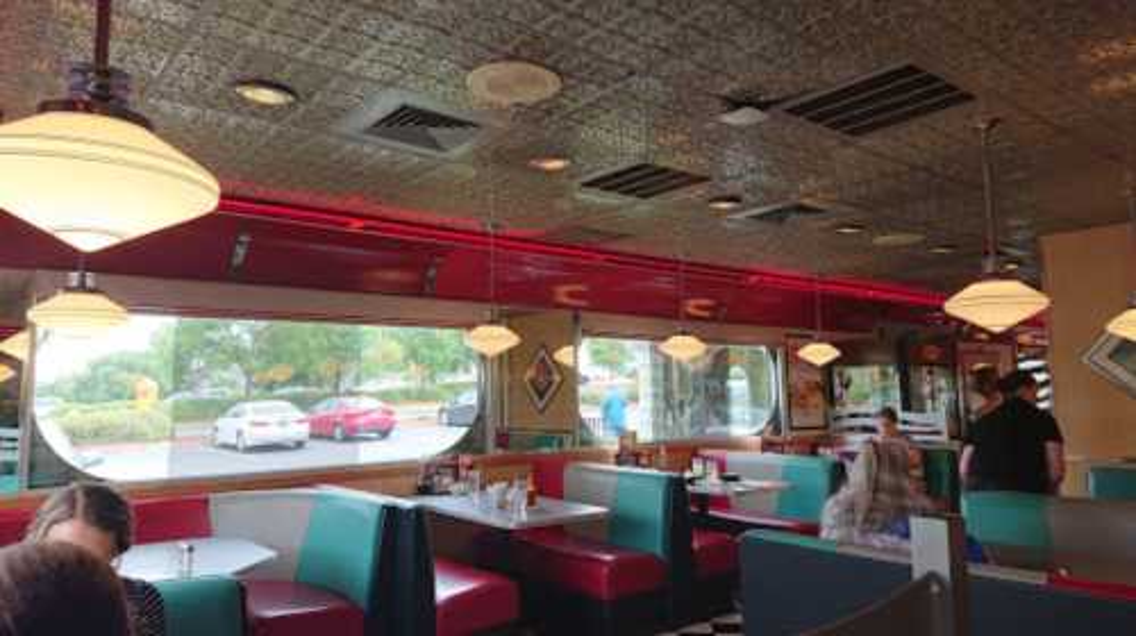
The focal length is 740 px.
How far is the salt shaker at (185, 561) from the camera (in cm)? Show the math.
Opposite edges: (186, 541), (186, 577)
Real size ≈ 16.1 cm
Apparent size = 577 − 541 = 36 px
Distance from the camera = focal length × real size ÷ apparent size = 740 × 16.1 ÷ 36 = 330.9 cm
